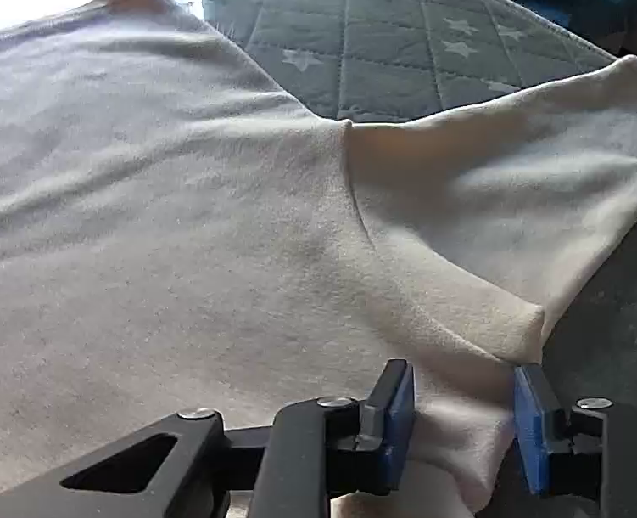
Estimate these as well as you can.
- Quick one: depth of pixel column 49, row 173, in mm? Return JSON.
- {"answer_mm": 217}
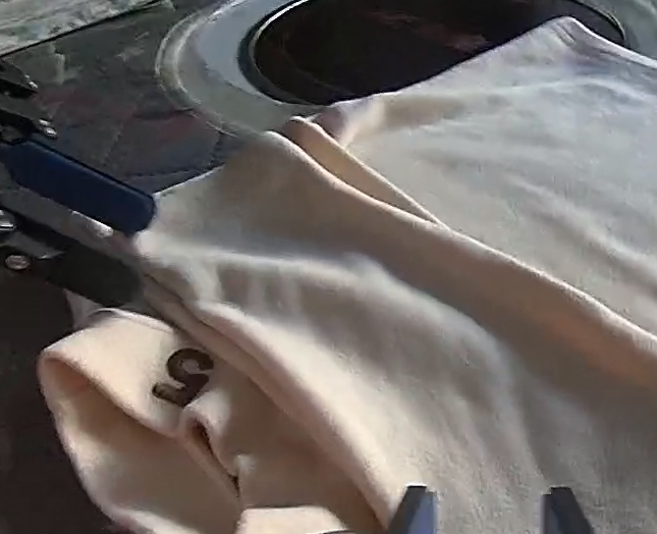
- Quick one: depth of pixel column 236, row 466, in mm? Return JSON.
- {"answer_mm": 192}
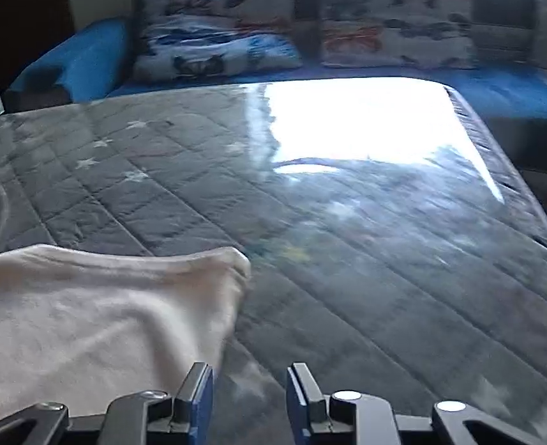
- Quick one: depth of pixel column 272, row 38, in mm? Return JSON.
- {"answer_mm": 1690}
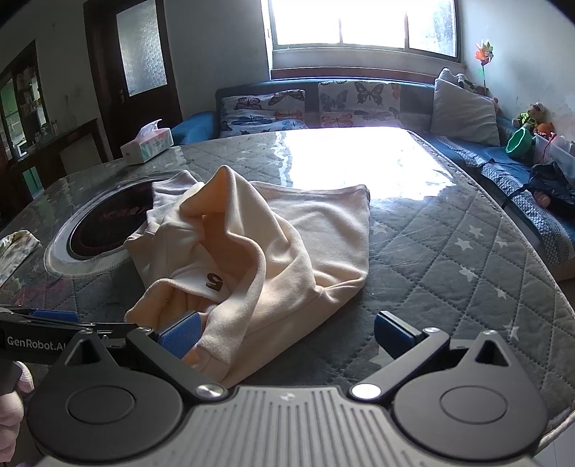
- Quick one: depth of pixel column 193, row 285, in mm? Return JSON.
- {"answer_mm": 183}
